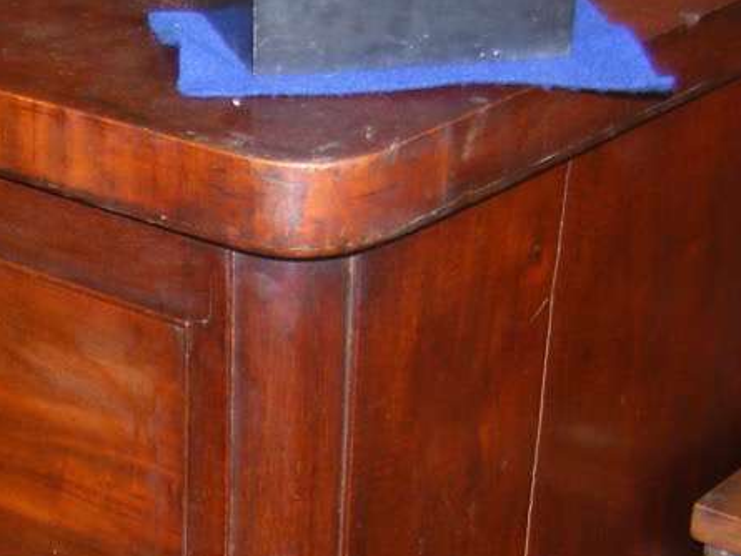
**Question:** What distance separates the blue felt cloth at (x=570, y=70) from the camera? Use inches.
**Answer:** about 75.1 in

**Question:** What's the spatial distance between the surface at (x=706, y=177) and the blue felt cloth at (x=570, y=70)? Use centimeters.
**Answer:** about 28.4 cm

